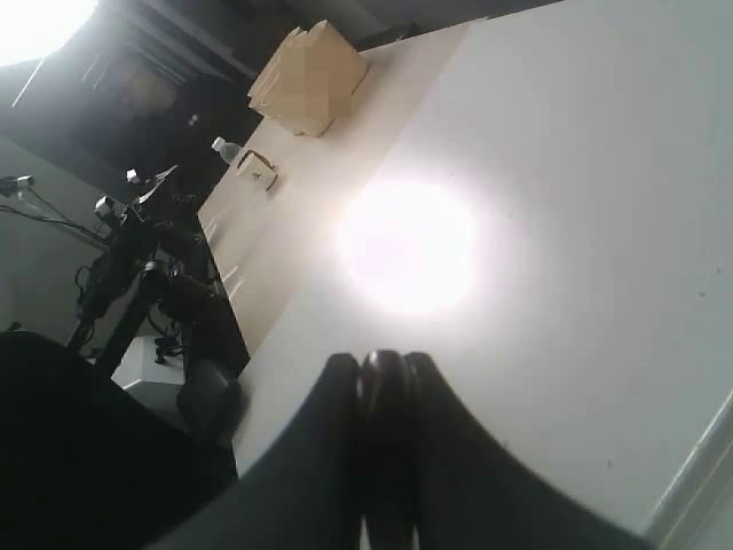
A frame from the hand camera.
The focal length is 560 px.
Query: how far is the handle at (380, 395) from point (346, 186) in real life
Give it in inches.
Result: around 38.4 inches
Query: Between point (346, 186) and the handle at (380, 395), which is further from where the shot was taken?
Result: point (346, 186)
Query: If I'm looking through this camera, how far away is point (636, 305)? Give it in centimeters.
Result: around 40.1 centimeters
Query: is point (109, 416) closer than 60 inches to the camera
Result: yes
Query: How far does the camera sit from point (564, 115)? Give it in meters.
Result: around 0.605 meters
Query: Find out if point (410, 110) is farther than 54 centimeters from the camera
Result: yes
